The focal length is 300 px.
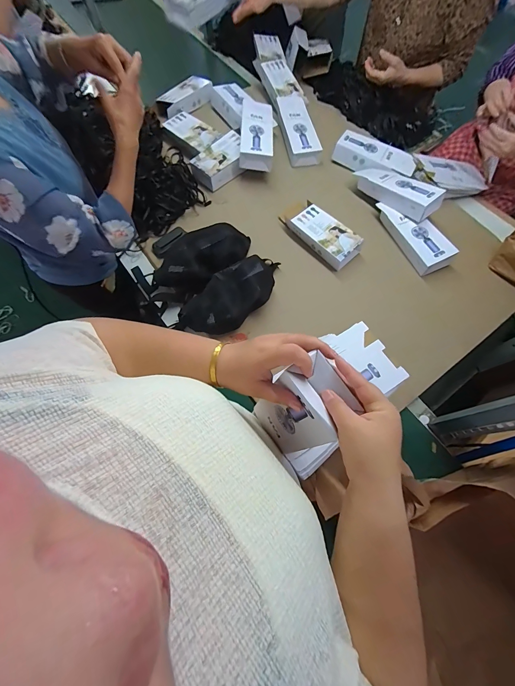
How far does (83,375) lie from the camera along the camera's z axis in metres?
0.30

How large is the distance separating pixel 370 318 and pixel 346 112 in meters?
0.77

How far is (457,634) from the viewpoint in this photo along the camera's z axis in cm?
55.4

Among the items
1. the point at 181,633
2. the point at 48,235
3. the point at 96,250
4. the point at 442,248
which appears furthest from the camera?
the point at 442,248

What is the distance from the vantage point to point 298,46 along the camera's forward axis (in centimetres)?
99.8

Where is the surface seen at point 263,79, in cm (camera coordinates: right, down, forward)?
(2.1, -88.2, 101.2)

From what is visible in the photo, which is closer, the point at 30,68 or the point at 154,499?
the point at 154,499

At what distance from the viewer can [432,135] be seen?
104.9cm

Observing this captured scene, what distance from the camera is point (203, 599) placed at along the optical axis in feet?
0.69

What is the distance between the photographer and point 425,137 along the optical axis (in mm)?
1046

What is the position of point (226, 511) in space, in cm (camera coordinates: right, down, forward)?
(-2.7, 14.6, 26.2)

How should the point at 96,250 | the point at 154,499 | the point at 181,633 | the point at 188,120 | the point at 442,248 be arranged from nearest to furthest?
the point at 181,633, the point at 154,499, the point at 96,250, the point at 442,248, the point at 188,120

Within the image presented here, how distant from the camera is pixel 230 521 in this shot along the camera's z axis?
0.846 feet

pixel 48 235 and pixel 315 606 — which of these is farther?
pixel 48 235

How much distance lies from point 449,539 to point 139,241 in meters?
1.03

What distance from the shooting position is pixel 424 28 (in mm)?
913

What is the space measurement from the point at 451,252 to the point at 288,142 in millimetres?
587

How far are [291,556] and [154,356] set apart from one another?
0.27 metres

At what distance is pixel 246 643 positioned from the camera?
0.668ft

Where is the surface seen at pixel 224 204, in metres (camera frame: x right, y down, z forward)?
(-0.098, -0.415, 0.906)

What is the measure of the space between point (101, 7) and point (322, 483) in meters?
1.80

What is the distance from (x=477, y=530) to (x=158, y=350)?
0.72 metres

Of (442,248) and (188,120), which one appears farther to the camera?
(188,120)
